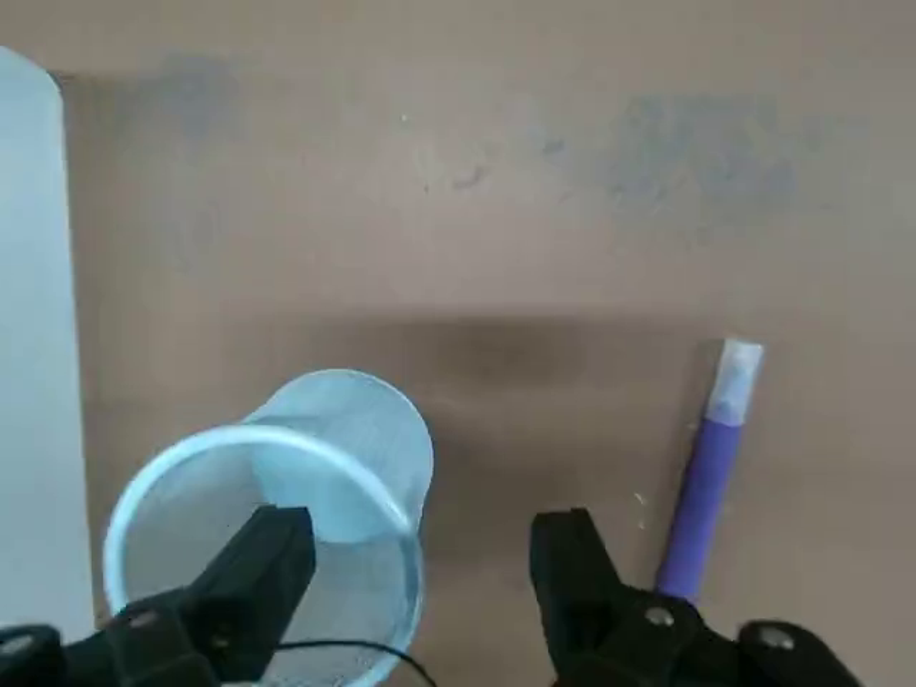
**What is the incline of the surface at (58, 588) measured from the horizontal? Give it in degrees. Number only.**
85

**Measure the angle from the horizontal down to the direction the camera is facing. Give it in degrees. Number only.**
81

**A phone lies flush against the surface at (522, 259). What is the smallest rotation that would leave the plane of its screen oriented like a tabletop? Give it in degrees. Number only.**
0

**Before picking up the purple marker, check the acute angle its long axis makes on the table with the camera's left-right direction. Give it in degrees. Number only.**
79

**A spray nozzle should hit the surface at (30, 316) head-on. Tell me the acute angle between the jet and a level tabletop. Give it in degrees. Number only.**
24

